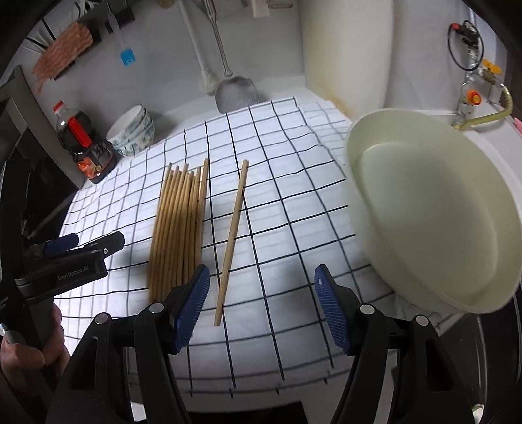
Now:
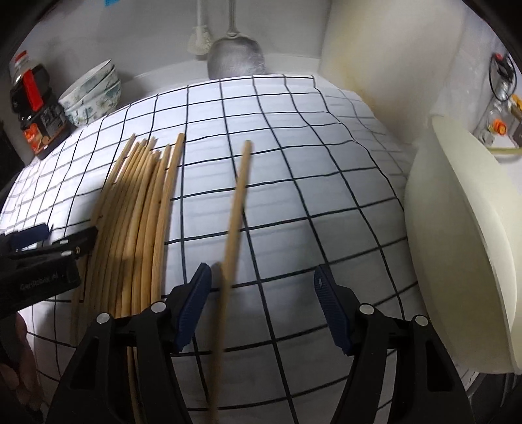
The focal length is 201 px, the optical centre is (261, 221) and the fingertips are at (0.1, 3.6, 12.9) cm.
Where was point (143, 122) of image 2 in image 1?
[179, 152]
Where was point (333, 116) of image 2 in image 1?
[309, 128]
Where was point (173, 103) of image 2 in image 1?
[197, 136]
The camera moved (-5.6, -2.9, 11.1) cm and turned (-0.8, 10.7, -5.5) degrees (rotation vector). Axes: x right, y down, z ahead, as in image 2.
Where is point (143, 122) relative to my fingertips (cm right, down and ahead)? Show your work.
Match in image 1: (179, 152)
Lens distortion: too large to triangulate
Depth by eye ≈ 20.8 cm
Right of the camera ≈ -15.6 cm
Down from the camera ≈ -13.1 cm
From the fingertips = (right, down, depth) − fingertips = (-15.6, -13.1, 20.8) − (0.1, 3.6, 12.9) = (-15.7, -16.7, 7.9) cm
Between the fingers? no
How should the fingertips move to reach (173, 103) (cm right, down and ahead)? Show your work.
Match in image 1: (197, 136)
Lens distortion: too large to triangulate
Depth by eye ≈ 22.0 cm
Right of the camera ≈ -12.1 cm
Down from the camera ≈ -16.2 cm
From the fingertips = (right, down, depth) − fingertips = (-12.1, -16.2, 22.0) − (0.1, 3.6, 12.9) = (-12.2, -19.8, 9.1) cm
Between the fingers? no
